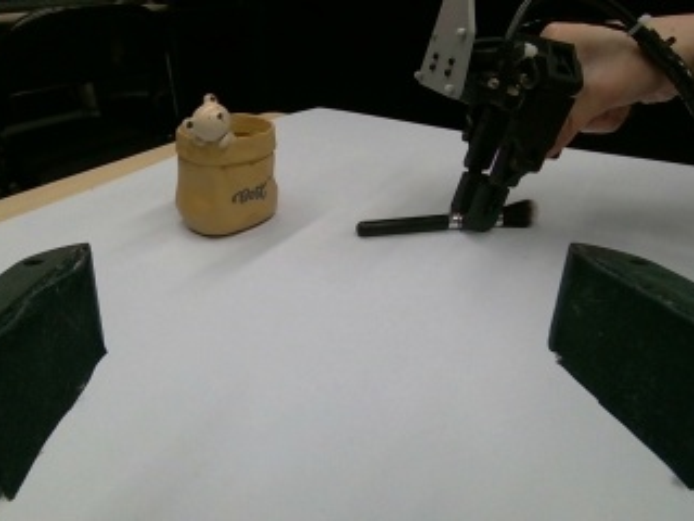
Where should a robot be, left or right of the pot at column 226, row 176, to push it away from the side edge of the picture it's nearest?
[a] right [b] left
b

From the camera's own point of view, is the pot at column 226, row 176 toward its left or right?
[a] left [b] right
a

